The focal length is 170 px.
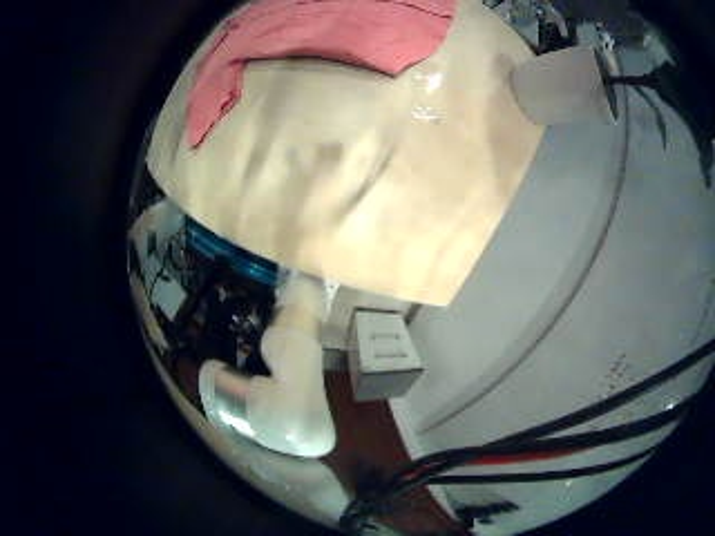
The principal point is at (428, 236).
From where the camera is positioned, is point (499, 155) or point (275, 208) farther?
point (499, 155)

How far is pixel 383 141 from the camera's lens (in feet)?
0.797

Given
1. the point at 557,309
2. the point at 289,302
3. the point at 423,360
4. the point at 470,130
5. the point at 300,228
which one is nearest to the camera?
the point at 289,302

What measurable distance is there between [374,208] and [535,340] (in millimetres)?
801

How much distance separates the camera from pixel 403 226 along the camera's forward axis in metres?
0.310

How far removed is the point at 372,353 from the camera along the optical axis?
856 mm

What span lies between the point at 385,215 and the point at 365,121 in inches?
6.30

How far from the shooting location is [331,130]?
0.675 ft

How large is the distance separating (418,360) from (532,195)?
1.207 metres

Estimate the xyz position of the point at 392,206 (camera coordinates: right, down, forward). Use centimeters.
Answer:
(-6.5, -5.2, 28.8)

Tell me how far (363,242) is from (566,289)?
2.476 ft

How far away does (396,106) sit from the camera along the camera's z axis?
0.227 m

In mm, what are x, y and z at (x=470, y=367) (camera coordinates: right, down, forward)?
(227, 722, 757)

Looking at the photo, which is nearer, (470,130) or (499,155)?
(470,130)

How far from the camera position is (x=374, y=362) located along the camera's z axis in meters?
0.810

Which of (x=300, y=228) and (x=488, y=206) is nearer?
(x=300, y=228)

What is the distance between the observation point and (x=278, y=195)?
20.4cm

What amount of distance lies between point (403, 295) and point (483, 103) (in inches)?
17.88

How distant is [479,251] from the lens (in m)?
0.411

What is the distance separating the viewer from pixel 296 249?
24.5 cm

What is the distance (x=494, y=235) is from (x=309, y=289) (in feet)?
2.888

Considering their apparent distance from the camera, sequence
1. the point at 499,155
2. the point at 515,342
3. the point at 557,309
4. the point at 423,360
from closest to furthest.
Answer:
1. the point at 499,155
2. the point at 557,309
3. the point at 515,342
4. the point at 423,360

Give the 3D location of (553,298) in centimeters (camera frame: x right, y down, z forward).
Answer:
(52.0, 26.1, 57.6)
